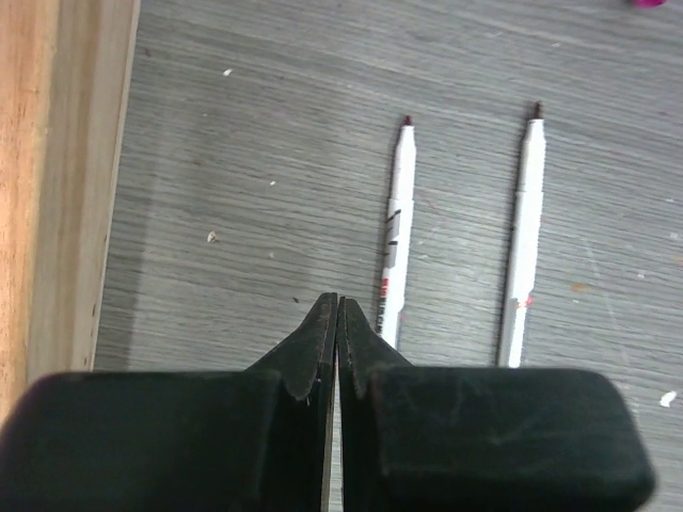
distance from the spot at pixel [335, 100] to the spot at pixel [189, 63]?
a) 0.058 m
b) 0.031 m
a) 0.058 m
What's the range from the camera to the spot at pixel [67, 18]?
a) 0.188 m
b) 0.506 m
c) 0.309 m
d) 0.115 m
d) 0.115 m
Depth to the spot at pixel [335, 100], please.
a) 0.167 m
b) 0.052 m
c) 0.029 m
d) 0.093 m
a) 0.167 m
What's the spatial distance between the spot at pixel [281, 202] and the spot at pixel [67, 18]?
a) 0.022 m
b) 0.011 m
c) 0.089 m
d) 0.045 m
c) 0.089 m
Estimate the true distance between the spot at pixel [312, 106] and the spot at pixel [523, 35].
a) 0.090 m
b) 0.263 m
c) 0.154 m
a) 0.090 m
